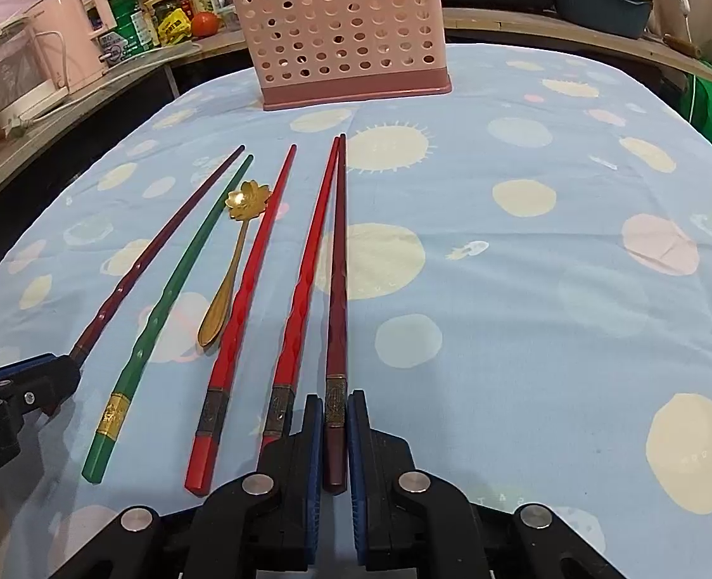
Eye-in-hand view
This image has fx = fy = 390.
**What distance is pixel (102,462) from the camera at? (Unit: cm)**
I'd estimate 12.0 centimetres.

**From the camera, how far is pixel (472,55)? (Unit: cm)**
I'd estimate 42.4 centimetres.

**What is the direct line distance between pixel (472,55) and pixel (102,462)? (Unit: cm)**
Somewhere around 53.9 centimetres.

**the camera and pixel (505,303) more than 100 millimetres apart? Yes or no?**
yes

